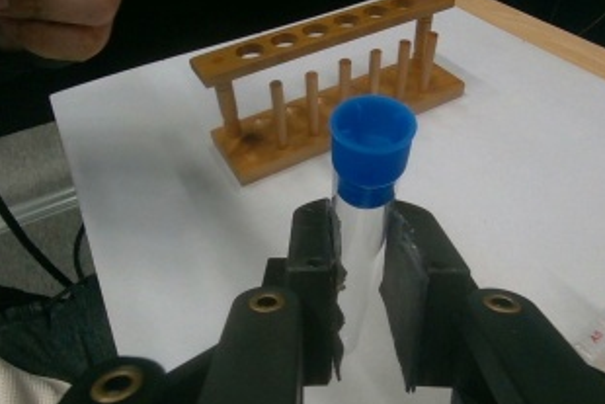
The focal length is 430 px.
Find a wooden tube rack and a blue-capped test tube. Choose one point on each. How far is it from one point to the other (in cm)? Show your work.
Wooden tube rack: pixel (268, 141), depth ≈ 36.4 cm
Blue-capped test tube: pixel (371, 120), depth ≈ 7.2 cm
Difference in the image plane ≈ 6.9 cm
Depth difference = 36.4 - 7.2 = 29.2 cm
Straight-line distance = √(difference in the image plane² + depth difference²) = √(6.9² + 29.2²) = 30.0 cm
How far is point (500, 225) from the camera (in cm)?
30.9
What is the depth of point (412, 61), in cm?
42.6
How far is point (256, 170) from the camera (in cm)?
34.5
